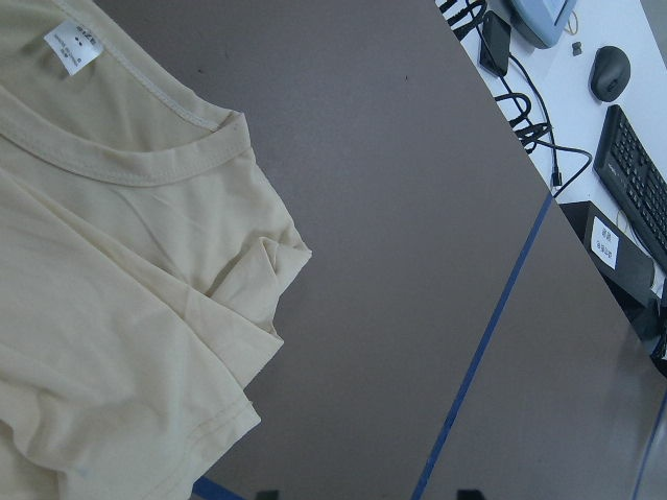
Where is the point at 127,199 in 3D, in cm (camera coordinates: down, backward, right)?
(-2.6, -25.4, -10.8)

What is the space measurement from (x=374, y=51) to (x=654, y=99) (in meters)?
0.91

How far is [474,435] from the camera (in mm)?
431

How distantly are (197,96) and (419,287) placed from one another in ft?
0.72

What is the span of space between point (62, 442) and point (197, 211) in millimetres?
132

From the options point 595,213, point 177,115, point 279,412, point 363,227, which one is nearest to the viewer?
point 177,115

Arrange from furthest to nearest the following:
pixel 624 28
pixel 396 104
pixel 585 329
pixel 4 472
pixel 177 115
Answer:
1. pixel 624 28
2. pixel 585 329
3. pixel 396 104
4. pixel 177 115
5. pixel 4 472

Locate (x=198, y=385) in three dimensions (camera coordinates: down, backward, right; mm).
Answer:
(71, -252, -70)

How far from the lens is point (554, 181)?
0.72 metres

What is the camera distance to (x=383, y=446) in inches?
14.30

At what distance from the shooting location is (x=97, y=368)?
0.767ft

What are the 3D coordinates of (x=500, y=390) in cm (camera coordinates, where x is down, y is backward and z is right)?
(13.3, -45.8, 15.8)

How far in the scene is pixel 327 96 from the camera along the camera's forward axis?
0.34 m

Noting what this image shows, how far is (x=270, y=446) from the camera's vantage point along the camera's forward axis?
304 millimetres

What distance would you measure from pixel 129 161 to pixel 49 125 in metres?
0.04

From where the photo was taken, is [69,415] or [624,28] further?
[624,28]

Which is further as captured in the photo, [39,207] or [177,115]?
[177,115]

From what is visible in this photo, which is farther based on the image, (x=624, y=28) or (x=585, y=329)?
(x=624, y=28)

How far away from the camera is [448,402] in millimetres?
411

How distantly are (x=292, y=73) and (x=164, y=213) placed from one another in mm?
131

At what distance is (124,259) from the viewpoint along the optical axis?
0.25 meters

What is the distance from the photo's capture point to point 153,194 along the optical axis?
26.3 centimetres

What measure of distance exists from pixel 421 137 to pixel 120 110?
0.23 m
